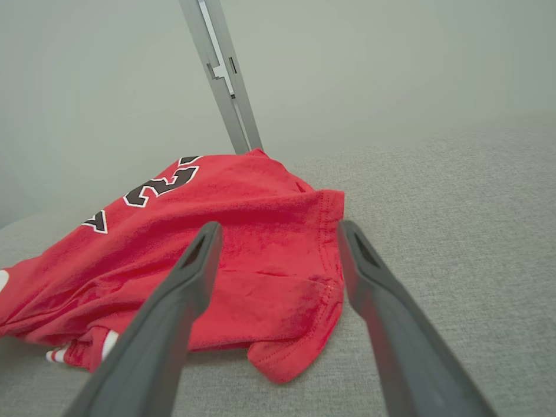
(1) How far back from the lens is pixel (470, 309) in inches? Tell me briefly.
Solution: Approximately 7.3in.
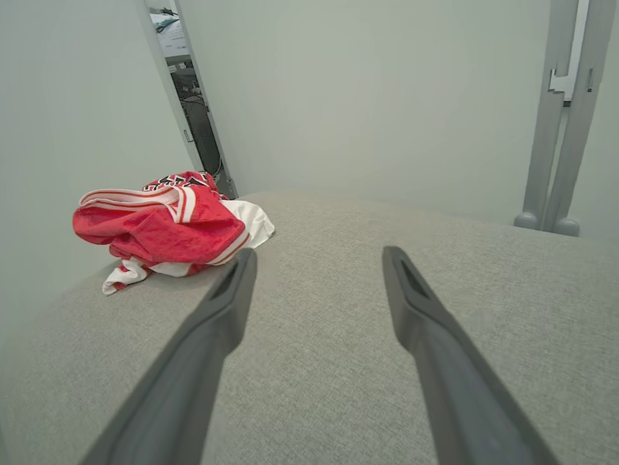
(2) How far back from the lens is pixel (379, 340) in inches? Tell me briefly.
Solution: Approximately 10.1in.
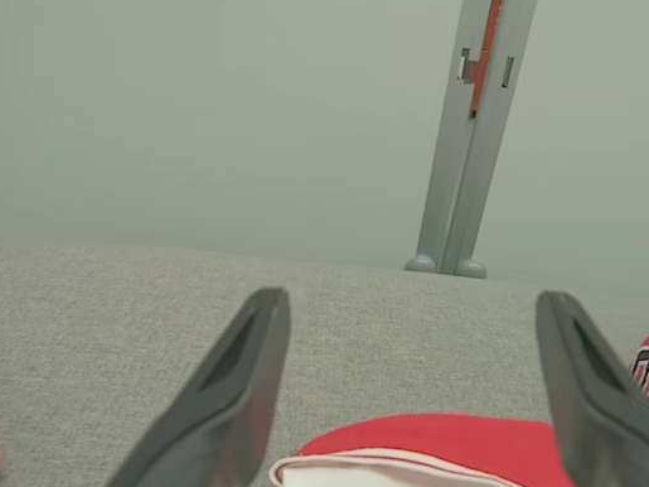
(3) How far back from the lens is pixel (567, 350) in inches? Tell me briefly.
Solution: Approximately 3.4in.
